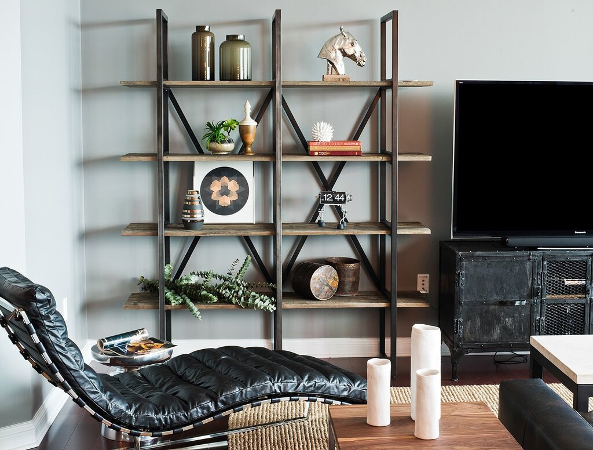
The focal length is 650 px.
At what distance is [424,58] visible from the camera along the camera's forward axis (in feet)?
13.0

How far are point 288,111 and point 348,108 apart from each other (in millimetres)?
376

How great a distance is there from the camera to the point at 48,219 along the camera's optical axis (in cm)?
328

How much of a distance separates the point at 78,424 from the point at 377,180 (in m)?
2.20

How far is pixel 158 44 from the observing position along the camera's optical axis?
353cm

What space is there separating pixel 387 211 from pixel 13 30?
90.9 inches

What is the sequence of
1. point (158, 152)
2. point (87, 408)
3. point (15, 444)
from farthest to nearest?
point (158, 152)
point (15, 444)
point (87, 408)

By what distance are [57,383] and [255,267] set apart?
6.32 feet

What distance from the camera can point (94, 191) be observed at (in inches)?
156

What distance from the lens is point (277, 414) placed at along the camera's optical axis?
3.15m

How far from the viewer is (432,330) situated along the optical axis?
206 cm

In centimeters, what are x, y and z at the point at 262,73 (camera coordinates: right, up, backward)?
(-21, 92, -394)

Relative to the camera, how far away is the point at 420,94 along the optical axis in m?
3.98

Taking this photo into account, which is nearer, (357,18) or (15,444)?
(15,444)

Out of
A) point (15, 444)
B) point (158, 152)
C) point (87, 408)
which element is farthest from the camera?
point (158, 152)

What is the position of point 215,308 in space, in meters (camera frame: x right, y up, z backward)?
(-0.47, -0.48, -3.75)

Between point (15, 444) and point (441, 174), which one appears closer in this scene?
point (15, 444)

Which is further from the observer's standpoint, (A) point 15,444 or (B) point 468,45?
(B) point 468,45

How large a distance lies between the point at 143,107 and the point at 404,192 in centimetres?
169

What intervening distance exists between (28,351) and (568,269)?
2.84m

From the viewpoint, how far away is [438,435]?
2010 millimetres

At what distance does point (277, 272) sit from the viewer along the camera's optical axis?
3740 millimetres

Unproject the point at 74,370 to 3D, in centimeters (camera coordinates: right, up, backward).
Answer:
(-78, -51, -228)
